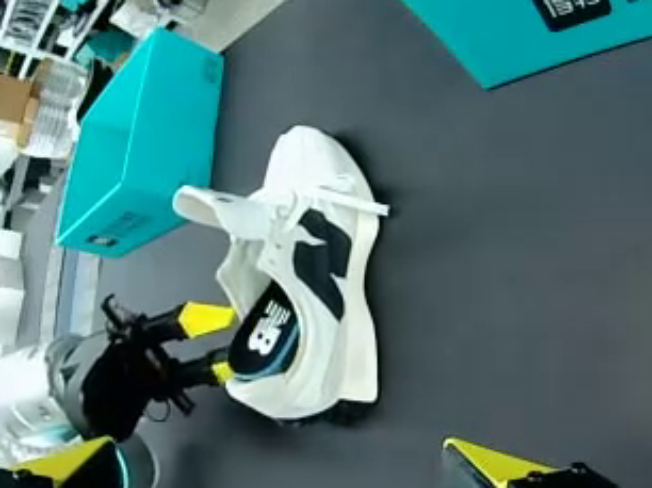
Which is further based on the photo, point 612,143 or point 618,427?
point 612,143

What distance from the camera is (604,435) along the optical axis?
0.24m

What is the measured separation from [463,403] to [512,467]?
25.8 centimetres

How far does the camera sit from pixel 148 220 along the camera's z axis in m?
0.67

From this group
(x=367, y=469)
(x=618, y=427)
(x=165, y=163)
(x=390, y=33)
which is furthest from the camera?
(x=165, y=163)

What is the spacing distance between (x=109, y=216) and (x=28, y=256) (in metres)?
1.58

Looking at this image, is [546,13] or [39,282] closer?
[546,13]

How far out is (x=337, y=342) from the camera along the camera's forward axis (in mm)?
359

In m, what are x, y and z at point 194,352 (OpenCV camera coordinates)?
(-0.180, 0.149, 0.585)

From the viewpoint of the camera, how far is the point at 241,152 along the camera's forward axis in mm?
611

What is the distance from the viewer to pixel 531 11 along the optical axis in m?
0.27

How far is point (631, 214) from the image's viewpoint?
0.26 metres

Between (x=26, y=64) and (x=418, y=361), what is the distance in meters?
4.56

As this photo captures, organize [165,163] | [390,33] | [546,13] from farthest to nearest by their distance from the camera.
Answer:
[165,163], [390,33], [546,13]

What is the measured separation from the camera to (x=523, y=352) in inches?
11.66

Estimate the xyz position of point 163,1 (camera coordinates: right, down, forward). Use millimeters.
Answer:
(-1155, -1847, 2836)

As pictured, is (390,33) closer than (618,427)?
No

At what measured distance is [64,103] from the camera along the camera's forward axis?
8.246ft

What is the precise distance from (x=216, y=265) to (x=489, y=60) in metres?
0.42

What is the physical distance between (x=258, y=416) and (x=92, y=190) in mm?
635

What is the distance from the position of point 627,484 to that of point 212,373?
336mm

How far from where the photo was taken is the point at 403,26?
1.479 ft

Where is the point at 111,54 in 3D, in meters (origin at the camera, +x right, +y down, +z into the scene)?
(-1.801, -1.696, 3.327)
